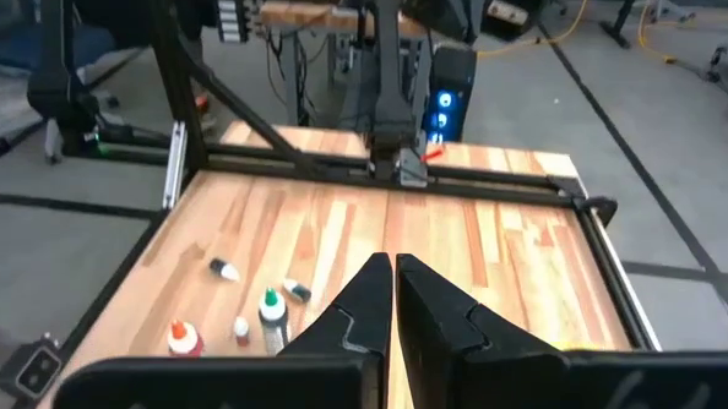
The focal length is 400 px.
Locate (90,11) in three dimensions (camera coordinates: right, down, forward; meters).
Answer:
(-1.325, -0.934, 1.901)

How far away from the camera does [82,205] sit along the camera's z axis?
1891 mm

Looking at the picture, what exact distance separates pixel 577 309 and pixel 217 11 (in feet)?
5.807

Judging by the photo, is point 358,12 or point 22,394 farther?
point 358,12

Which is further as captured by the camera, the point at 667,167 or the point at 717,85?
the point at 717,85

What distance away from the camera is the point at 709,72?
350.1 centimetres

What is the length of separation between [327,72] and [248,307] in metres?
2.602

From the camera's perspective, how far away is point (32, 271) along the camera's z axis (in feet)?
5.183

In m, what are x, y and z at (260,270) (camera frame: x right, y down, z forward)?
(-0.159, 0.100, 0.610)

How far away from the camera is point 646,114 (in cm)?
294.4

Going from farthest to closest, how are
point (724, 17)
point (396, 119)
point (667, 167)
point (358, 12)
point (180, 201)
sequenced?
point (724, 17), point (667, 167), point (358, 12), point (180, 201), point (396, 119)

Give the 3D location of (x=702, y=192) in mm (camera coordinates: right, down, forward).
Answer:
(1923, -66, 2253)

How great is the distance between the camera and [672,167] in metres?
2.442

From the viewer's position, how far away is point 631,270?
5.845 ft

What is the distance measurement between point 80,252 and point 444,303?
6.613 feet

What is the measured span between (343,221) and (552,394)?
66.2 centimetres

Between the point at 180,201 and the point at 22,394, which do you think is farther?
the point at 180,201

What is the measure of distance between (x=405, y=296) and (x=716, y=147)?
3480 millimetres

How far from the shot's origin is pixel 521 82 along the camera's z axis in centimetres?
325.3

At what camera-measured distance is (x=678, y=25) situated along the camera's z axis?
457.6 centimetres

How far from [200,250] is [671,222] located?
2.323 meters

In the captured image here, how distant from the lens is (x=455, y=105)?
202.3cm

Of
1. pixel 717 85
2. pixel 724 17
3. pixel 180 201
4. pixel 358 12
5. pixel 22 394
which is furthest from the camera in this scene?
pixel 724 17
